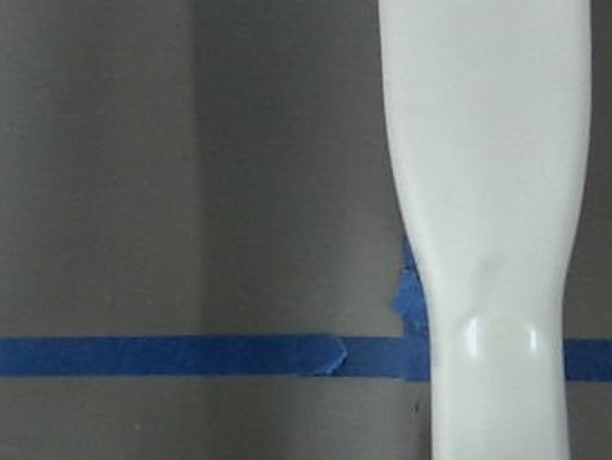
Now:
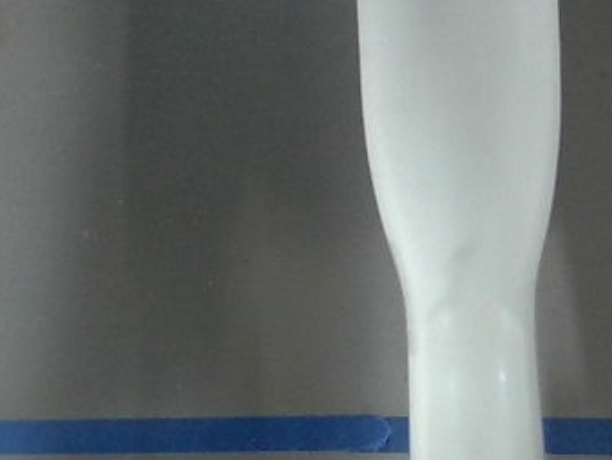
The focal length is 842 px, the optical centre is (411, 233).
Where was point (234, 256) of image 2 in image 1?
[173, 152]
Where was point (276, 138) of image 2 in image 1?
[223, 18]
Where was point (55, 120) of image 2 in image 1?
out of view
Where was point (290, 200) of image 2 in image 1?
[238, 89]
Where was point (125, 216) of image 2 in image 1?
[51, 106]
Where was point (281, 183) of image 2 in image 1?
[228, 70]
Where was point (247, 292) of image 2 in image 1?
[187, 193]
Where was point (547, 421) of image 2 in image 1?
hidden
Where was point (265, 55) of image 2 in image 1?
out of view
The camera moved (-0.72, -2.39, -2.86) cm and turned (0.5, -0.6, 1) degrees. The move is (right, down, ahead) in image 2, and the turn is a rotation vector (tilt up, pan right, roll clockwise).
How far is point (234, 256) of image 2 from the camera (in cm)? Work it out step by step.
Match in image 1: (173, 152)
Lens distortion: small
With the camera's turn undone = (173, 152) rotated by (-0.5, 0.6, -1) degrees = (181, 164)
Shift in y = 164 − 256 = -92 px
Pixels from centre = 164 − 233 = -69 px
Depth = (focal length × move down − pixels from centre × move ahead) / shift = (842 × (-2.39) − (-69) × (-2.86)) / (-92) = (-2012.38 − 197.34) / (-92) = -2209.72 / (-92) = 24.0 cm
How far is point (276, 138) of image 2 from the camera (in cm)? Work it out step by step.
Match in image 1: (223, 18)
Lens distortion: small
With the camera's turn undone = (223, 18) rotated by (-0.5, 0.6, -1) degrees = (229, 30)
Shift in y = 30 − 138 = -108 px
Pixels from centre = 30 − 233 = -203 px
Depth = (focal length × move down − pixels from centre × move ahead) / shift = (842 × (-2.39) − (-203) × (-2.86)) / (-108) = (-2012.38 − 580.58) / (-108) = -2592.96 / (-108) = 24.0 cm
